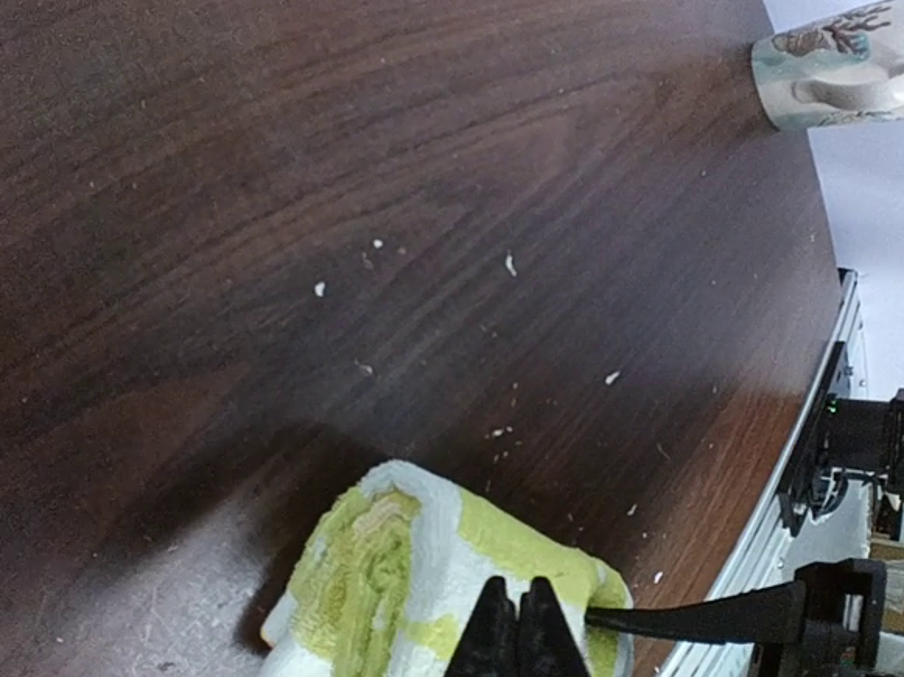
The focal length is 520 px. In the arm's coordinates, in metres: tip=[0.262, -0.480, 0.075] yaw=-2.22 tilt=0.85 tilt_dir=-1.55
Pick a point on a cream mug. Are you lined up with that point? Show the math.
Cream mug: pixel (859, 64)
Spot straight below the gripper: (454, 568)
Error right in the image ≈ 0.265 m
Error up in the image ≈ 0.234 m
Image right, in the arm's axes = (cos(yaw), sin(yaw)) = (cos(-2.22), sin(-2.22)) = (-0.605, -0.797)
Image up, in the arm's axes = (-sin(yaw), cos(yaw)) = (0.797, -0.605)
Move = error right * image right + error up * image up = 0.265 * (-0.605, -0.797) + 0.234 * (0.797, -0.605) = (0.026, -0.353) m
Target = tip + move = (0.262, -0.480) + (0.026, -0.353) = (0.288, -0.833) m
Length of the move = sqrt(0.026^2 + (-0.353)^2) = 0.354 m
Lined up (within 0.02 m)? 0.354 >= 0.02, so no
